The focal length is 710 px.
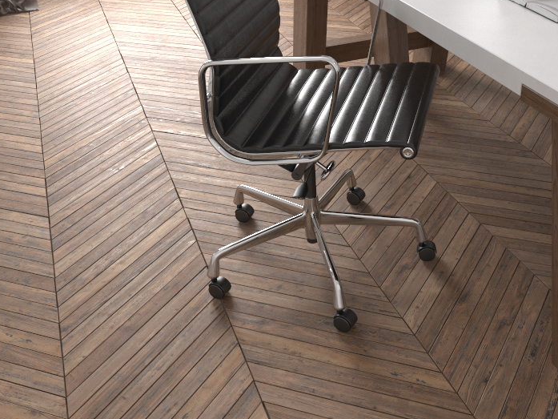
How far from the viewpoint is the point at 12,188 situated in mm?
2701

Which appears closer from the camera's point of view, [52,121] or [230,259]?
[230,259]

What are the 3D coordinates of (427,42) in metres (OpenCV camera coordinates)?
(0.71, -0.80, 3.32)

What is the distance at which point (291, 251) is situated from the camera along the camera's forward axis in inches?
88.3

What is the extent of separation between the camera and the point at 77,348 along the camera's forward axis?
195 centimetres

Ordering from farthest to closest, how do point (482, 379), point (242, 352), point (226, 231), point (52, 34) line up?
1. point (52, 34)
2. point (226, 231)
3. point (242, 352)
4. point (482, 379)

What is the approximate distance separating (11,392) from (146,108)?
168 cm

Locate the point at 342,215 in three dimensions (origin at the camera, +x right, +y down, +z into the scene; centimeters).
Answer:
(19, 2, 212)

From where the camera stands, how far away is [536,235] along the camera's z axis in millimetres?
2216

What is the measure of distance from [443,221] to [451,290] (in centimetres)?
35

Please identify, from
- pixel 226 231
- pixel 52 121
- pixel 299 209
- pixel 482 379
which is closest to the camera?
pixel 482 379

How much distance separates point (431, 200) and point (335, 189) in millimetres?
384

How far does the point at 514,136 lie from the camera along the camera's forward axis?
9.13ft

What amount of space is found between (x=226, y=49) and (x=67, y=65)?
2.30 meters

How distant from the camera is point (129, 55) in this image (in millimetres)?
3839

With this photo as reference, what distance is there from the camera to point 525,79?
4.78 feet

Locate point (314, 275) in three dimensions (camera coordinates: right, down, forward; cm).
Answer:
(11, 20, 213)

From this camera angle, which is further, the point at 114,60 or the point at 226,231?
the point at 114,60

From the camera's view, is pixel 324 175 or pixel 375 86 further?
pixel 375 86

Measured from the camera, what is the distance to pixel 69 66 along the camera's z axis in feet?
12.3

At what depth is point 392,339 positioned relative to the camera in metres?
1.88

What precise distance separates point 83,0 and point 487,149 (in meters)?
3.19

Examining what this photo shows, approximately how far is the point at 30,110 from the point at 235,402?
6.81ft
